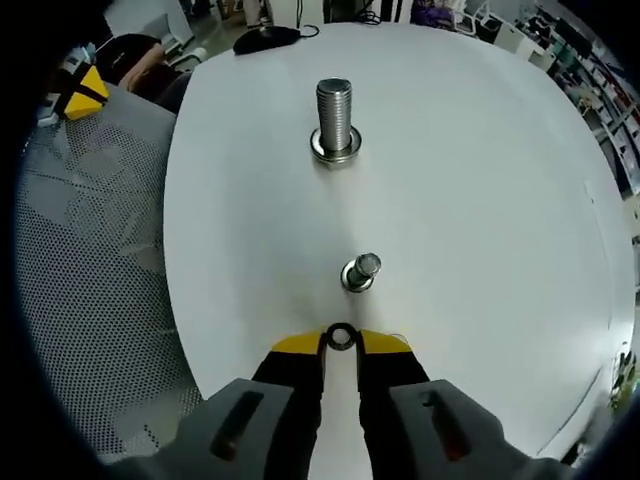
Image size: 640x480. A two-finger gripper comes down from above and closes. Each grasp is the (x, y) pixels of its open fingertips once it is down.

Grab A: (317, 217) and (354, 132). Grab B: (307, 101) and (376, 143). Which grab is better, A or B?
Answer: B

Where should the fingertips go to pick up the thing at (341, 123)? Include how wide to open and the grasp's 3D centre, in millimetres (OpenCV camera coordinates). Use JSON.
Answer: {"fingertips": [[301, 123], [367, 122]], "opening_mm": 42, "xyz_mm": [2, -74, 118]}

